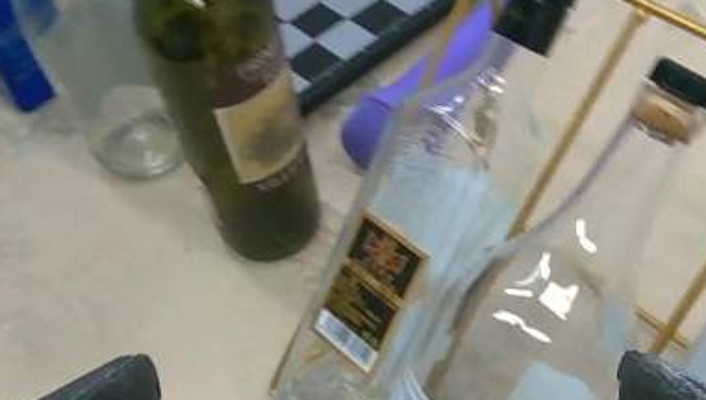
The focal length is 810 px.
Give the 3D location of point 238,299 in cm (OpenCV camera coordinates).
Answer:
(-7.5, 6.6, 53.2)

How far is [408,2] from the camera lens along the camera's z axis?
677 mm

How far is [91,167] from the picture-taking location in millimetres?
627

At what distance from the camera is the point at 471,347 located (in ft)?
1.099

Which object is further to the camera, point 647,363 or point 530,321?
point 530,321

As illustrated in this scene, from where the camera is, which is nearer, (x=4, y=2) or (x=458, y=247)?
(x=458, y=247)

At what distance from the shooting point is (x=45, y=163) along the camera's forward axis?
637 millimetres

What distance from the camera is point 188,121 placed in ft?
1.478

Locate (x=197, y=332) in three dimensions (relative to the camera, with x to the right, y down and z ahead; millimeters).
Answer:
(-100, 86, 518)

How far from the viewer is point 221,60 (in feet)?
1.361

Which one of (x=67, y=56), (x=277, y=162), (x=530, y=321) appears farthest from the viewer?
(x=67, y=56)

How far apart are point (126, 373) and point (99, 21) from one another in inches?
16.42

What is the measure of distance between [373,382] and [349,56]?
1.070 ft

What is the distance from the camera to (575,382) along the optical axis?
31.5 centimetres

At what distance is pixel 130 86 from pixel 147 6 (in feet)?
0.468

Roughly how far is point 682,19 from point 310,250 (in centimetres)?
29.1

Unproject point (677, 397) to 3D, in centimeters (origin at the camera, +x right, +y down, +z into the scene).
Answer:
(4.9, 3.0, 11.6)

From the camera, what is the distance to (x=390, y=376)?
0.378 meters

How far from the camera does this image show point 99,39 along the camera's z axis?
0.516 m

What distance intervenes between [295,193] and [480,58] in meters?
0.177

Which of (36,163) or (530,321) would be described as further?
(36,163)

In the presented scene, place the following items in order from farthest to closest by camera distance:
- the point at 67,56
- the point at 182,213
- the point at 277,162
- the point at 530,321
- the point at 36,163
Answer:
the point at 36,163 → the point at 182,213 → the point at 67,56 → the point at 277,162 → the point at 530,321

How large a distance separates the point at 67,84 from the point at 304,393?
0.267m
